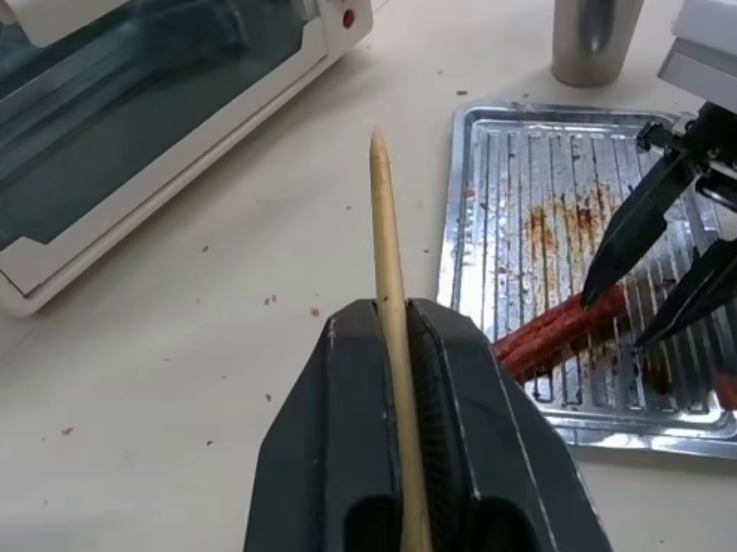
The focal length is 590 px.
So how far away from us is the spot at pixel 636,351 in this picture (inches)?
10

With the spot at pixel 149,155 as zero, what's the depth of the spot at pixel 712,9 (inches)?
-6

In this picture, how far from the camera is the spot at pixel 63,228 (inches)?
12

